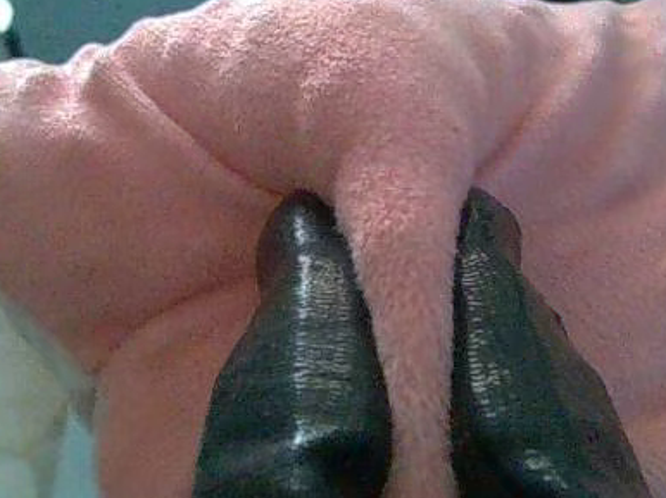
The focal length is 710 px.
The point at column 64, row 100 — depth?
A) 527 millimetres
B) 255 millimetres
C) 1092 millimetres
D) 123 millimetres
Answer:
D
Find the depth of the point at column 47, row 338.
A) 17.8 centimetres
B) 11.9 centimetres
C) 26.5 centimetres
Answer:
B
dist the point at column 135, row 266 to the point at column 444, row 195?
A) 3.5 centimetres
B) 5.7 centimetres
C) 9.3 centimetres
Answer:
B
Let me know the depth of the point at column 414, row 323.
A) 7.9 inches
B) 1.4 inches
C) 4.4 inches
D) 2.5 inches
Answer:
D
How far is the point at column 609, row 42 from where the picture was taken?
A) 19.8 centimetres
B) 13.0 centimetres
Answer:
B
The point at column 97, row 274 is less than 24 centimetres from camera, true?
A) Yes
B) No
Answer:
A
